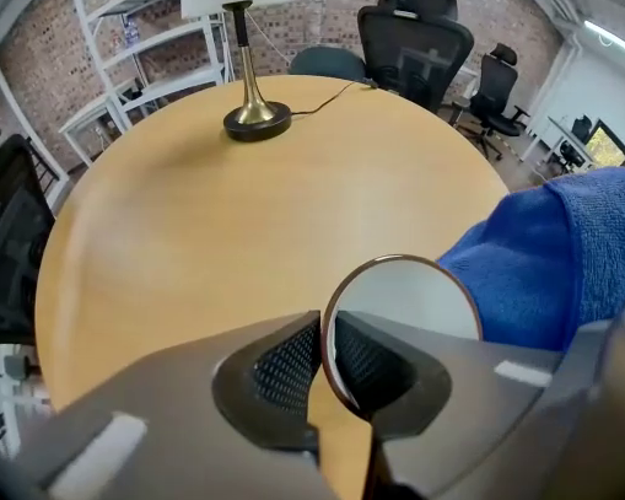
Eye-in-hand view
I'm checking: the point at (x=317, y=173) further than 5 inches from the camera? Return a boolean.
Answer:
true
which one is more distant the point at (x=339, y=292) or the point at (x=187, y=168)
Answer:
point at (x=187, y=168)
how far the point at (x=310, y=348) from the mug at pixel (x=404, y=301)
[inches]
Answer:
2.0
By how much does the camera's distance to the point at (x=392, y=107) exceed its distance to the point at (x=310, y=348)? [inches]
Answer:
10.6
Which one's further back, the point at (x=389, y=168) or the mug at pixel (x=404, y=301)?
Answer:
point at (x=389, y=168)
